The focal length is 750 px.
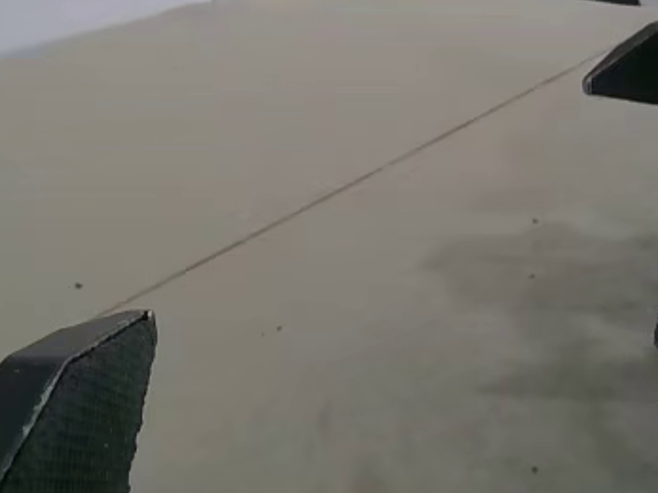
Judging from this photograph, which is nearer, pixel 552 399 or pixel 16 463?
pixel 16 463

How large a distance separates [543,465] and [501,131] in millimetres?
252

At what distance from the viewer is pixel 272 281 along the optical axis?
11.52 inches

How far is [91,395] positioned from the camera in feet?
0.26

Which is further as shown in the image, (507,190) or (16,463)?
(507,190)

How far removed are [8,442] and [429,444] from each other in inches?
6.46

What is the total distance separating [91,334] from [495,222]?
261 mm

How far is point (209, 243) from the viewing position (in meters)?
0.32

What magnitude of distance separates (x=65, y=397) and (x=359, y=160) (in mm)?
324

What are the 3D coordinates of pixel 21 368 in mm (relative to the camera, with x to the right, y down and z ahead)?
(-31, 12, 75)

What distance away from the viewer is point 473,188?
1.175ft

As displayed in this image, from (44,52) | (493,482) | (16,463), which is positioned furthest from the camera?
(44,52)

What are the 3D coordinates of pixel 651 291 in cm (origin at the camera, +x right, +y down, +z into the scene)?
(12.0, 1.7, 27.6)

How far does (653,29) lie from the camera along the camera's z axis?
246mm

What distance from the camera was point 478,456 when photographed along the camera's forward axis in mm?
209

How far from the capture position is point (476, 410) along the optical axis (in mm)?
225

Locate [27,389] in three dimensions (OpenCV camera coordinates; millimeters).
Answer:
(-29, 14, 71)

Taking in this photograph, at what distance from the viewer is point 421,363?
9.62 inches

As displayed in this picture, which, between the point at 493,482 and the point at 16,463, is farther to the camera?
the point at 493,482

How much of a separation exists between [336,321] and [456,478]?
81 mm

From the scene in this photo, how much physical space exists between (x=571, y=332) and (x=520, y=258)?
51 mm

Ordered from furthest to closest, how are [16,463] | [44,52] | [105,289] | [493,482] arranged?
[44,52] > [105,289] > [493,482] > [16,463]

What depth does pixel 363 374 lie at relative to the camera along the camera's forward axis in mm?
240
